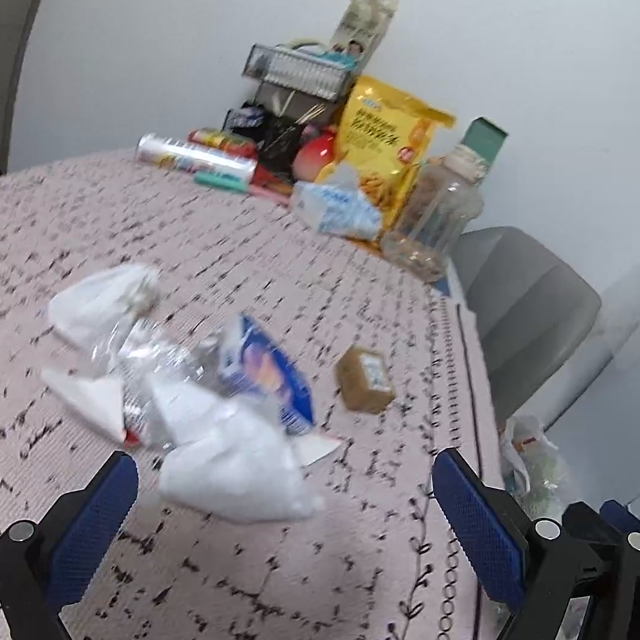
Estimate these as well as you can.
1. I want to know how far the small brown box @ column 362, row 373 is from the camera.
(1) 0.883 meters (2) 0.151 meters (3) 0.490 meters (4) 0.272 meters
(4) 0.272 meters
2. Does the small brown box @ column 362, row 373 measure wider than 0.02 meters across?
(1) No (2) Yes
(2) Yes
